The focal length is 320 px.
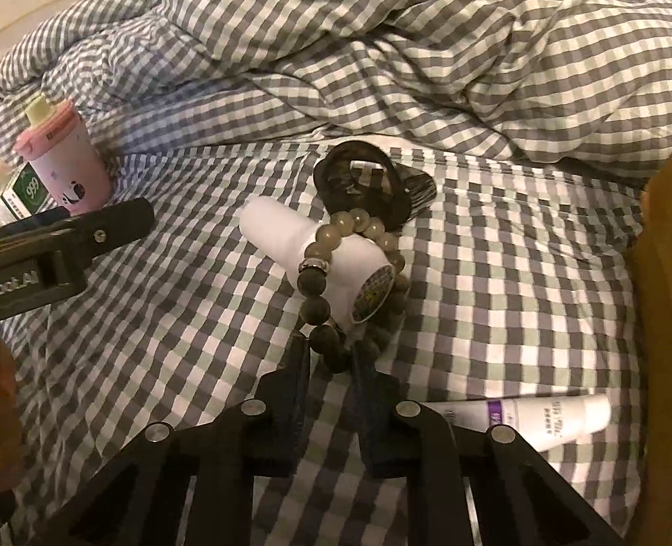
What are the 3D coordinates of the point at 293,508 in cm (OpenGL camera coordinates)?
(-1.8, -10.2, -10.8)

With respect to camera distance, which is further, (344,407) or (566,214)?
(566,214)

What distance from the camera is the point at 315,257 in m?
0.14

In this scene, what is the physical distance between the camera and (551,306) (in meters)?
0.15

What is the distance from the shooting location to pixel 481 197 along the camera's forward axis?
8.11 inches

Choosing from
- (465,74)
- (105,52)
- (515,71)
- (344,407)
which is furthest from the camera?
(105,52)

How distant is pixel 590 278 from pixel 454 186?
11.9 cm

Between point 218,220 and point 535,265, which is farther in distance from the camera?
point 218,220

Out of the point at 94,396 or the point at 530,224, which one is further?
the point at 530,224

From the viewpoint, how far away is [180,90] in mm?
271

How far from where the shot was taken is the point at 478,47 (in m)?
0.17

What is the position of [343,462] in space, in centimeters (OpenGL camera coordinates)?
(0.4, -8.4, -12.2)

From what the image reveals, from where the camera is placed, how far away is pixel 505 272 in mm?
167

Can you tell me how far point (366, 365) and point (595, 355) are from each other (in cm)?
13.0

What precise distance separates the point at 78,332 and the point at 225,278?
0.13m

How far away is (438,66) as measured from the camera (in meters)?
0.21

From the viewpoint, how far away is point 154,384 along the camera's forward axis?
5.87 inches

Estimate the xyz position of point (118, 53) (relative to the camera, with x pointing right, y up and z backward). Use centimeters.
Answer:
(-24.0, 24.2, -22.2)

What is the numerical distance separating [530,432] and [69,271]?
0.583ft

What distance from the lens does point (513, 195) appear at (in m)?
0.20

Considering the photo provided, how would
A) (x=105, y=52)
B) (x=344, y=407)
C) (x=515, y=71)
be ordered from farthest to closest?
(x=105, y=52) → (x=515, y=71) → (x=344, y=407)

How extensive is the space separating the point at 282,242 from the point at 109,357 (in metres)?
0.14
